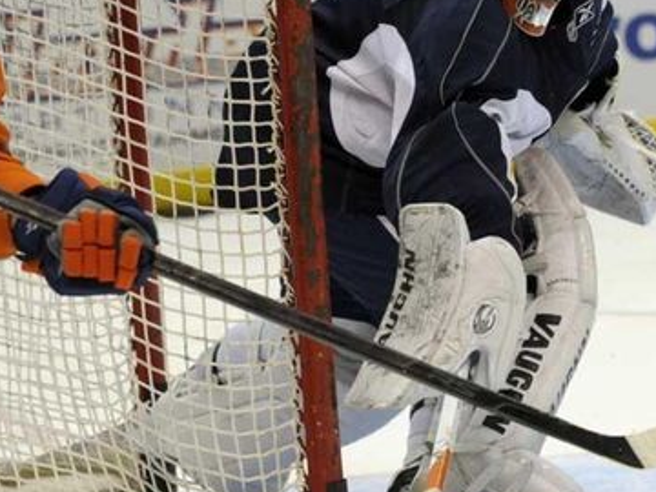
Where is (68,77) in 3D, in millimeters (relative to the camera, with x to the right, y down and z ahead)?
(-312, -202, 5544)

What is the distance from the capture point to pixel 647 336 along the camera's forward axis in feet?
27.8

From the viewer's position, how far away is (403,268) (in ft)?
16.5

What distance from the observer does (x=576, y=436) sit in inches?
200

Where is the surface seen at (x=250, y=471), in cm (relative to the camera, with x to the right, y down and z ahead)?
(-10, 28, 571)

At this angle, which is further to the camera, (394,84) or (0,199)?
(394,84)

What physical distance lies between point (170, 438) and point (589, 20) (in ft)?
2.41

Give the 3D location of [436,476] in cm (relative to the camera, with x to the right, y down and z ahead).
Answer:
(11, 24, 473)

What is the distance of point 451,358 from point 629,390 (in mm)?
2515

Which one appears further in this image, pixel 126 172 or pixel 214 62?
pixel 214 62

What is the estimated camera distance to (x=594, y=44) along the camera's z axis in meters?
5.54

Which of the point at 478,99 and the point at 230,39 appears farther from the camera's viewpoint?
the point at 230,39

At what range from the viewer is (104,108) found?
588cm

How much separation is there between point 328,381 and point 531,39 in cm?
55

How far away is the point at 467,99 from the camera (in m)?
5.15

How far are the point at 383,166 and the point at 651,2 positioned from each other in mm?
8581

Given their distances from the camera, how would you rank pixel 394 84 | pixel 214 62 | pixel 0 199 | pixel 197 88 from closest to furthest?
pixel 0 199, pixel 394 84, pixel 197 88, pixel 214 62

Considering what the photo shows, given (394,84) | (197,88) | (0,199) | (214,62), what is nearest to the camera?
(0,199)

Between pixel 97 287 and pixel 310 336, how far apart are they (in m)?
0.39

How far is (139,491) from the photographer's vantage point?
578cm

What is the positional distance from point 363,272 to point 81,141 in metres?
0.40

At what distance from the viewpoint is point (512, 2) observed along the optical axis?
5229 millimetres

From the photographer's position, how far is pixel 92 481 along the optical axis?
5.83 metres
